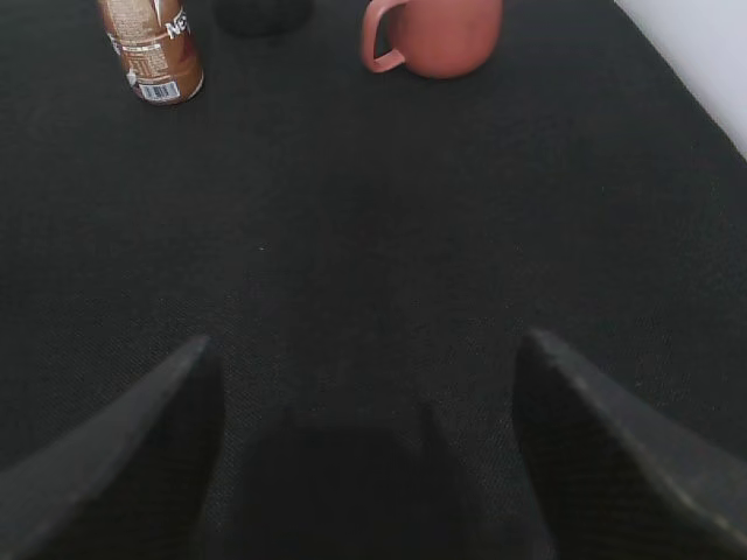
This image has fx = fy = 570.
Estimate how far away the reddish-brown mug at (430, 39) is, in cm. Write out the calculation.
Physical size ≈ 9.1 cm
Endpoints: (362, 39), (496, 39)
Size in the image = 496 - 362 = 134 px
Depth = focal length × physical size / size in the image = 570 × 9.1 / 134 = 38.7 cm
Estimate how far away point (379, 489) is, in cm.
23.9
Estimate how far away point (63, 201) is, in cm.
35.1
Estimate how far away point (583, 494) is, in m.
0.089
